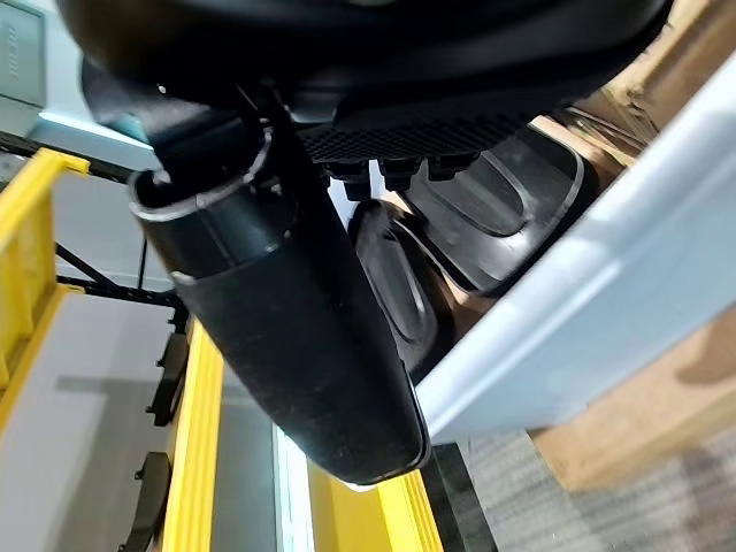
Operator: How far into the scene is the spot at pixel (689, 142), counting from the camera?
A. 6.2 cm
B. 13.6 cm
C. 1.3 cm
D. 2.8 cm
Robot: B
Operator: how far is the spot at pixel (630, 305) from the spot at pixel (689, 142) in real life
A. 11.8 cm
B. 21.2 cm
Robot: A
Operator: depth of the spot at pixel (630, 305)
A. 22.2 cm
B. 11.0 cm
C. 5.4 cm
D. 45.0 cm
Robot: A
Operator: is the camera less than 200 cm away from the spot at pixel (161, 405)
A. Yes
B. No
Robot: A
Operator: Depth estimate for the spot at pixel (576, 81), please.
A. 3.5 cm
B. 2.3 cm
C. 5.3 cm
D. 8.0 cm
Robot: C
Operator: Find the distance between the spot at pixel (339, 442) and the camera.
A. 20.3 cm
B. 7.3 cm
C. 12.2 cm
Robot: B
